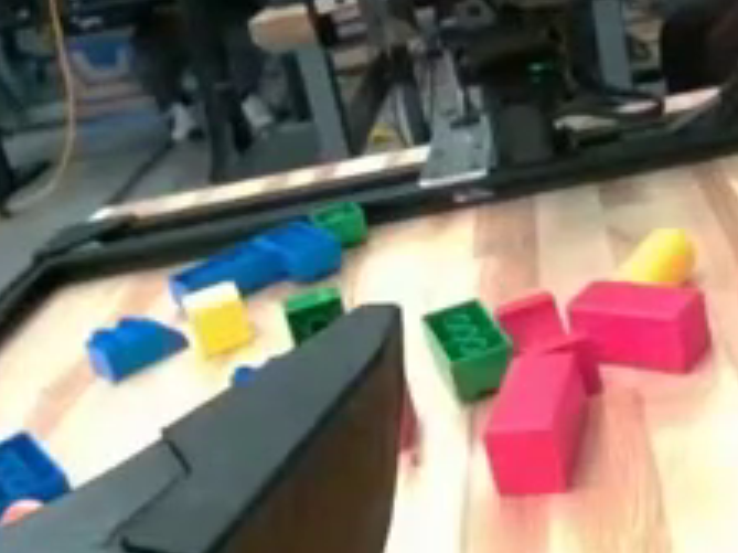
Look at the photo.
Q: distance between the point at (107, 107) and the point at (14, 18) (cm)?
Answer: The distance is about 62.8 centimetres.
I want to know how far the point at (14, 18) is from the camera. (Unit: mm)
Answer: Looks like 4446 millimetres.
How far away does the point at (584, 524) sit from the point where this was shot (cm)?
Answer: It's 40.1 centimetres away.
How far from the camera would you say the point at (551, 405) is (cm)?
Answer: 43.4 centimetres from the camera.
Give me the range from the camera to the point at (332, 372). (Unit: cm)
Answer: Maybe 9.1 centimetres.
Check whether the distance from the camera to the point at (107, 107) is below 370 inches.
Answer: yes
